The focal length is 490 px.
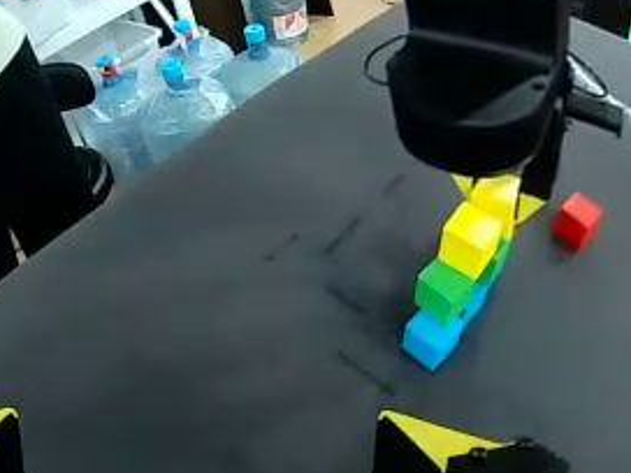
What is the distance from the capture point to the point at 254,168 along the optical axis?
1.572ft

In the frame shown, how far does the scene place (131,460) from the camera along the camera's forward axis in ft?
0.96

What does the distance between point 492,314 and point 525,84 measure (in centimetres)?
21.6

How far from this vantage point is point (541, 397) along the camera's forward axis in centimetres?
30.5

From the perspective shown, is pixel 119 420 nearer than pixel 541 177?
No

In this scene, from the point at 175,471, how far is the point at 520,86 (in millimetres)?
296

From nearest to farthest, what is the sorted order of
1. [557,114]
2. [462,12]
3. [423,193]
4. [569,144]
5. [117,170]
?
[462,12], [557,114], [423,193], [569,144], [117,170]

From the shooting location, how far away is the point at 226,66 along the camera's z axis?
138.0 centimetres

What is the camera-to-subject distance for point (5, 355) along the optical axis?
349 millimetres

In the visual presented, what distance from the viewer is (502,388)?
314mm

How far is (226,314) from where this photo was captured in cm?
36.9

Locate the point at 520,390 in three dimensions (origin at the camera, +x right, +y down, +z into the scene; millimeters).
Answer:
(149, 104, 311)

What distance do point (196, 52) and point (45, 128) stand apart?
0.85m

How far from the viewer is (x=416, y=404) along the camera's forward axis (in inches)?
12.31

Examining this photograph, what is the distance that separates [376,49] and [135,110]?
918 millimetres

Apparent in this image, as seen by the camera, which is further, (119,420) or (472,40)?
(119,420)

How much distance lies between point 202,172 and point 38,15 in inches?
44.23

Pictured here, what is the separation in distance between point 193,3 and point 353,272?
1683 mm

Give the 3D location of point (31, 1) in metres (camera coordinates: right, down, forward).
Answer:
(-0.775, -0.696, 1.110)

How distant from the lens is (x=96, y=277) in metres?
0.40

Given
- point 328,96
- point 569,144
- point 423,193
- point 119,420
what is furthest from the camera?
point 328,96

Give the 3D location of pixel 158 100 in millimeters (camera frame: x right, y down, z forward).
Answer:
(-418, -377, 1254)
